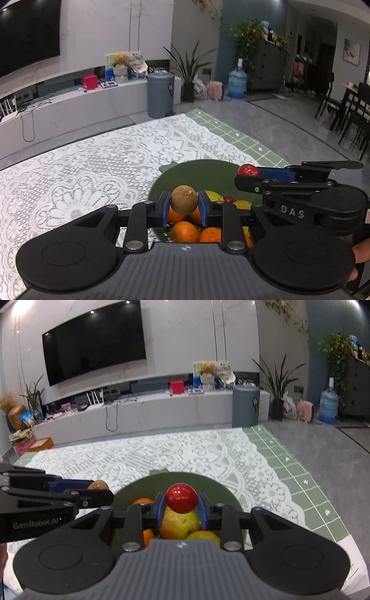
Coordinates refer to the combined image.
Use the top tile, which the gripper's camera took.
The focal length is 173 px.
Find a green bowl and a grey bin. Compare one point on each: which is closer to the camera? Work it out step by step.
Green bowl: pixel (196, 170), depth: about 30.4 cm
Grey bin: pixel (161, 95), depth: about 144.2 cm
Depths: 30.4 < 144.2
Closer to the camera: green bowl
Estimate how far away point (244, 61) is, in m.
2.158
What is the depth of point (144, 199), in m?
0.321
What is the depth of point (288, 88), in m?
3.363
